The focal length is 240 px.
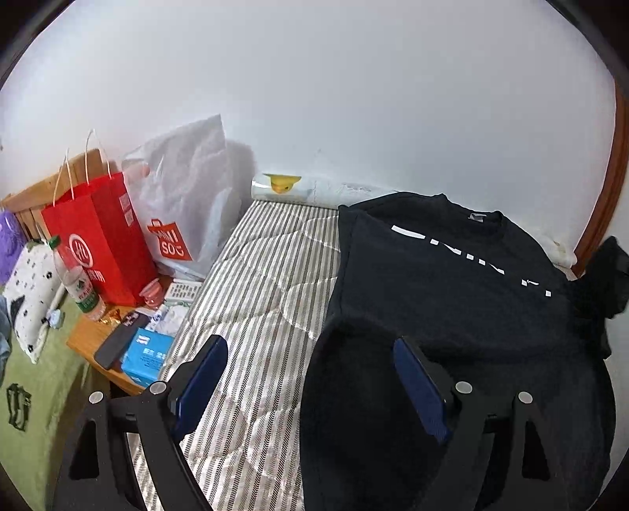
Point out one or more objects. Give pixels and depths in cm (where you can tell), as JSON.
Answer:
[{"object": "water bottle", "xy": [77, 281]}, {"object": "black sweatshirt", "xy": [451, 282], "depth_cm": 28.5}, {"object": "white plastic shopping bag", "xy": [185, 201], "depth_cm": 35.9}, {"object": "blue tissue pack", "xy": [146, 356], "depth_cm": 29.7}, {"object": "red paper bag", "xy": [100, 240]}, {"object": "striped quilted mattress", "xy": [258, 299], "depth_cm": 26.5}]

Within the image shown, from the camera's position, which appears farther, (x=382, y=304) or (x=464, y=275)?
(x=464, y=275)

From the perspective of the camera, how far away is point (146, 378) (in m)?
0.275

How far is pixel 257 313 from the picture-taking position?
0.251 m

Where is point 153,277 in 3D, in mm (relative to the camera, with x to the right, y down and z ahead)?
(-352, 14, 461)

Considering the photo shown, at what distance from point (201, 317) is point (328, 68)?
0.425 metres

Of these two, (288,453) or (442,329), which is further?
(442,329)

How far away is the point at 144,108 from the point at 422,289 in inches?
24.95

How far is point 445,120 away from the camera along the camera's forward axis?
0.327m

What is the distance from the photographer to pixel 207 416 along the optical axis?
0.544ft

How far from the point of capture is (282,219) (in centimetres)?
38.7

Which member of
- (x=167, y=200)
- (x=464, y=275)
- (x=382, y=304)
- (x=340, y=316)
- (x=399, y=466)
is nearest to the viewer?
(x=399, y=466)

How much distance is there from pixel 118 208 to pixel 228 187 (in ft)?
0.739

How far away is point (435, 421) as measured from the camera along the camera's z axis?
0.061 metres

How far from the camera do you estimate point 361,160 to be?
0.408 m

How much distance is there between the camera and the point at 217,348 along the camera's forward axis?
0.318ft

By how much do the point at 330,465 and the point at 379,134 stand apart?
0.468 metres

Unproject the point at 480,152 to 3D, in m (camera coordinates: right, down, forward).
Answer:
(0.339, -0.236, 0.346)
